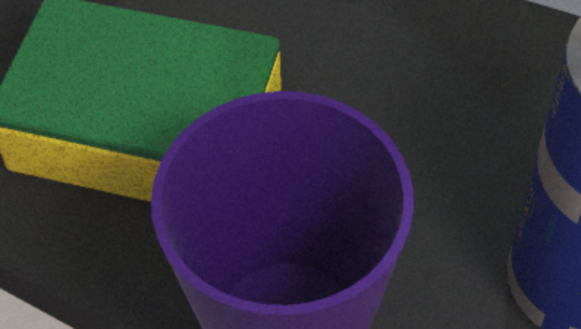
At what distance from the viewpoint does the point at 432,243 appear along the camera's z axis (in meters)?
0.444

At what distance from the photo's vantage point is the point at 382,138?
0.360 meters

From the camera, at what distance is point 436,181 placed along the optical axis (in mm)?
460

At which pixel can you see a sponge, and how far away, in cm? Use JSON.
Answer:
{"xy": [118, 91], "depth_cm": 43.9}

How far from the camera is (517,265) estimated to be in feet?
1.356

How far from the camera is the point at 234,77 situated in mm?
442

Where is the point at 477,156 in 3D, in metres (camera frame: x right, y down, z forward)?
(0.075, -0.003, 0.466)

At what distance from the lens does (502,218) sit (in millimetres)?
450

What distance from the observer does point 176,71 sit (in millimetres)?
444

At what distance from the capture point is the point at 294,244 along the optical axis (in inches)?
16.79

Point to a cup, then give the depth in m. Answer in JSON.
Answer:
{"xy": [283, 235], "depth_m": 0.423}

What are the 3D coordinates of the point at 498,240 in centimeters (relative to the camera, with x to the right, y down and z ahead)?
(7.9, 2.8, 44.5)
